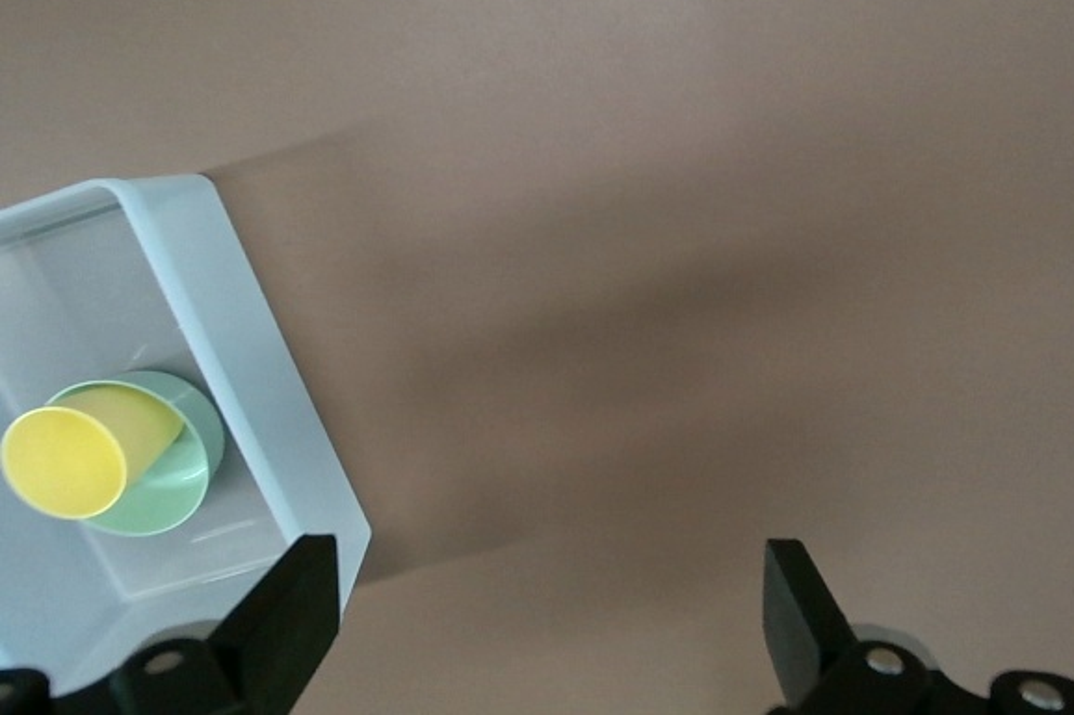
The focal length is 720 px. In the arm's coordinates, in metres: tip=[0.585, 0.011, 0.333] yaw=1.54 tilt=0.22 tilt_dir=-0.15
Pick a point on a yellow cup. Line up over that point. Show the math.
Yellow cup: at (77, 455)
Going straight down, the gripper lands at: (597, 217)
Error right in the image ~ -0.330 m
Error up in the image ~ -0.127 m
Image right, in the arm's axes = (cos(yaw), sin(yaw)) = (cos(1.54), sin(1.54)) = (0.031, 1.000)
Image up, in the arm's axes = (-sin(yaw), cos(yaw)) = (-1.000, 0.031)
Move = error right * image right + error up * image up = -0.330 * (0.031, 1.000) + (-0.127) * (-1.000, 0.031) = (0.117, -0.334) m
New position = tip + move = (0.585, 0.011) + (0.117, -0.334) = (0.702, -0.323) m
Distance to move = sqrt(0.117**2 + (-0.334)**2) = 0.354 m
Lined up already (within 0.02 m)? 0.354 >= 0.02, so no
